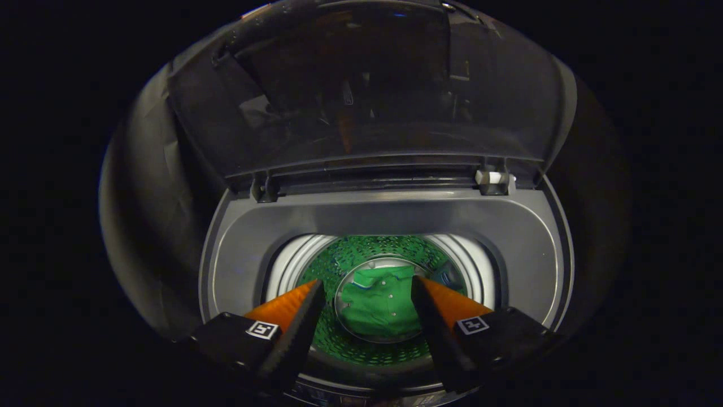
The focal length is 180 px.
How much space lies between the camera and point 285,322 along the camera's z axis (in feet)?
0.26

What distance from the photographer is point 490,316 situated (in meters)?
0.07

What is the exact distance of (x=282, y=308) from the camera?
0.313ft
